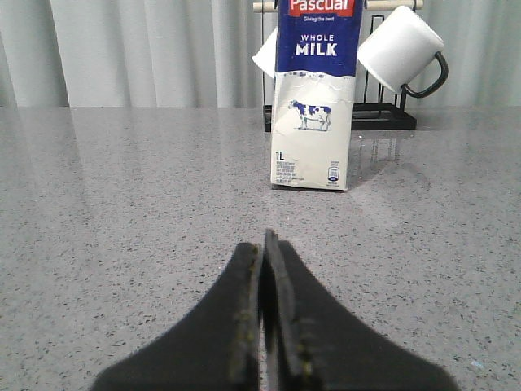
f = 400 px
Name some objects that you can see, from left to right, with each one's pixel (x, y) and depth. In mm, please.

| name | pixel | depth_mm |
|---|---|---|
| blue white milk carton | [317, 40] | 342 |
| black mug rack | [378, 114] | 683 |
| white mug | [403, 45] | 526 |

